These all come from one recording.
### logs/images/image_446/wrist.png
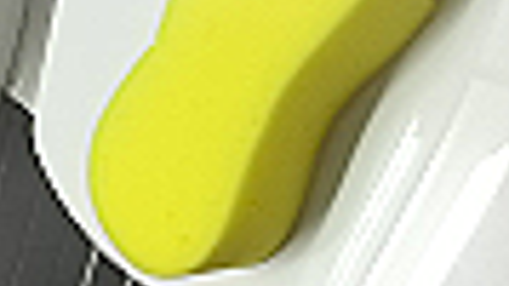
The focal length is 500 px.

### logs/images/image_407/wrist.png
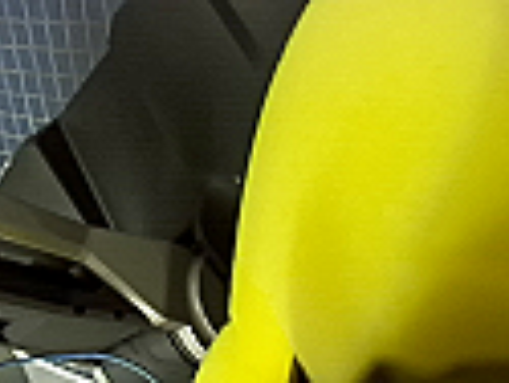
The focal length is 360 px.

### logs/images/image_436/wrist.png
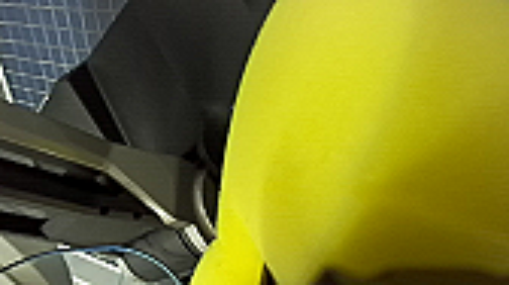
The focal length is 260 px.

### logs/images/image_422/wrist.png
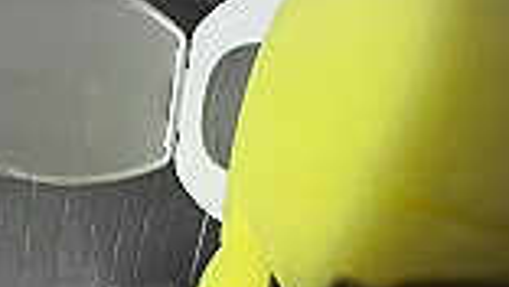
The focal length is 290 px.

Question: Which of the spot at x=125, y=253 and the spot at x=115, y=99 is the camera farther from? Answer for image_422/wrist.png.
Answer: spot at x=125, y=253

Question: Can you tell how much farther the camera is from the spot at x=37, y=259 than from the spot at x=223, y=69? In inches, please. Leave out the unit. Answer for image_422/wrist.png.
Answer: 8.8

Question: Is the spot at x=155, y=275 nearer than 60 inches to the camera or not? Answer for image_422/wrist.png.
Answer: Yes

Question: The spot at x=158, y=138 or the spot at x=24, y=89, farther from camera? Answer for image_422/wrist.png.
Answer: spot at x=158, y=138

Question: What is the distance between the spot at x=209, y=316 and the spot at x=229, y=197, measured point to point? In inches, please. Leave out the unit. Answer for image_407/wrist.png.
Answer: 4.4

